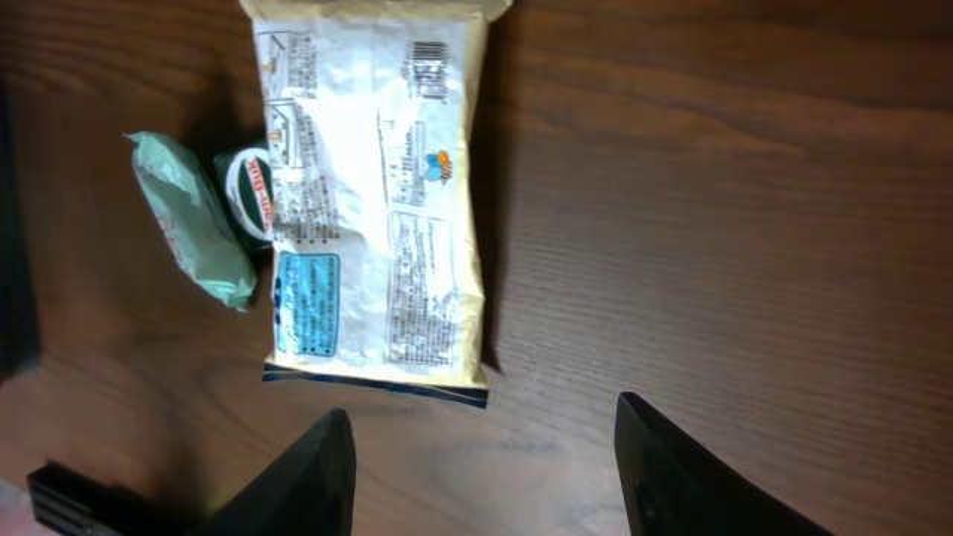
Q1. If you read the image row by row starting at the top edge, which of the packet near 180,195 or the barcode comes up first?
A1. the barcode

Q2. Scanning the photo from left to right, which object comes up first: the packet near 180,195 or the barcode?
A2. the packet

Q3. An arm moving in from the image's right side grabs the first object it reaches horizontally. Which is it, the packet near 180,195 or the barcode?
A3. the barcode

Q4. Using top-left origin pixel coordinates, which of the packet near 180,195 or the barcode has the maximum vertical coordinate?
A4. the packet

